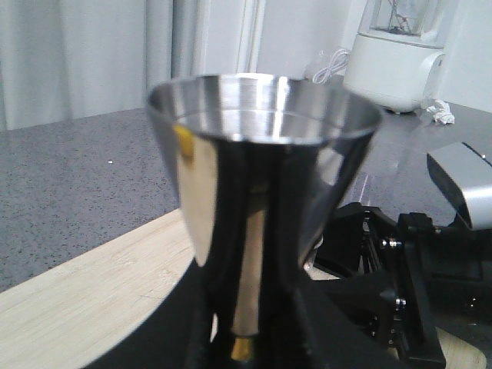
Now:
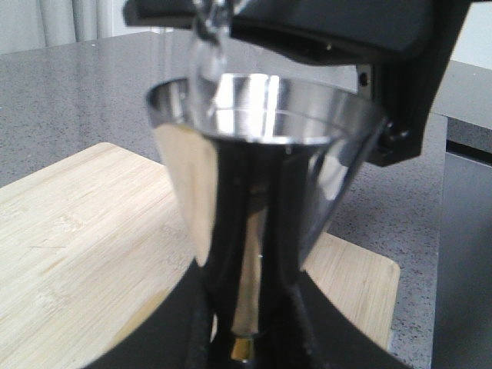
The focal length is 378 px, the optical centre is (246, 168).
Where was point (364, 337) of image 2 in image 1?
on the gripper
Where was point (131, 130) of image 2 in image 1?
hidden
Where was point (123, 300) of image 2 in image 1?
hidden
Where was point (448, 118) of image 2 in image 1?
out of view
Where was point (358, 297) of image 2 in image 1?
out of view
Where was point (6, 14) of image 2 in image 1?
[118, 80]
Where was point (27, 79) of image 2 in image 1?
[132, 136]
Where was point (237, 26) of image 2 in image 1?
moved
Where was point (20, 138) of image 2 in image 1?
[127, 191]
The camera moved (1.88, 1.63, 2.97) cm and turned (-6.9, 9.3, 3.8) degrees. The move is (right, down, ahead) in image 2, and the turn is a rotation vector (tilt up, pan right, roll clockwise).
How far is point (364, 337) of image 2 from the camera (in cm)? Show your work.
Match in image 1: it moves with the camera, so can't triangulate
Estimated depth ≈ 6.7 cm
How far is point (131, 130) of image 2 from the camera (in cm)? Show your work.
Match in image 1: hidden, so can't triangulate
Estimated depth ≈ 42.6 cm
